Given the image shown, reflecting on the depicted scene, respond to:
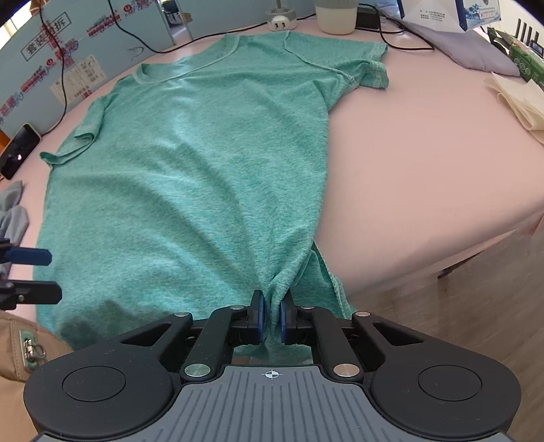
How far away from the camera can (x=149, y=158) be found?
0.833 feet

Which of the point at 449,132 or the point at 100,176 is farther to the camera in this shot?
the point at 100,176

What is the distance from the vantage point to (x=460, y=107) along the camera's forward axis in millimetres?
235

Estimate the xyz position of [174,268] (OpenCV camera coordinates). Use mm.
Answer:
(-79, 27, 191)

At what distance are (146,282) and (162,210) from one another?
0.226ft

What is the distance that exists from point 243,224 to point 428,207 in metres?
0.158

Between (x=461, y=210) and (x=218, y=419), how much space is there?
0.239 m

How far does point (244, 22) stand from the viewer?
39.3 centimetres

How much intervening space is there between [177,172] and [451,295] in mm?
1012

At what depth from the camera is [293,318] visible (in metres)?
0.094

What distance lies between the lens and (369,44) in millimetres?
294

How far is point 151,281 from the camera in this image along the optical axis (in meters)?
0.189

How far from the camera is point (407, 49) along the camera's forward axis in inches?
11.56

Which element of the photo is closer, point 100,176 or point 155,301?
point 155,301

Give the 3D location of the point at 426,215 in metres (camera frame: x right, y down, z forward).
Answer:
(0.131, -0.016, 0.188)

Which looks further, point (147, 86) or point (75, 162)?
point (147, 86)

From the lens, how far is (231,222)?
203 millimetres

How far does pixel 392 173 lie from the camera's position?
20.8cm

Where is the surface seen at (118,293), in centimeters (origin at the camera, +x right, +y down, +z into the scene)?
(-13.2, 5.1, 18.4)

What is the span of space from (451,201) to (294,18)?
16.65 inches

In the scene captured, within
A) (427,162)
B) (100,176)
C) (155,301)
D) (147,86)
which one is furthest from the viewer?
(147,86)

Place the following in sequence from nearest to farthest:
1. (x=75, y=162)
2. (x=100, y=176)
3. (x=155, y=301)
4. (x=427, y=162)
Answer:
(x=155, y=301), (x=427, y=162), (x=100, y=176), (x=75, y=162)

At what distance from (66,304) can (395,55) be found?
548 mm
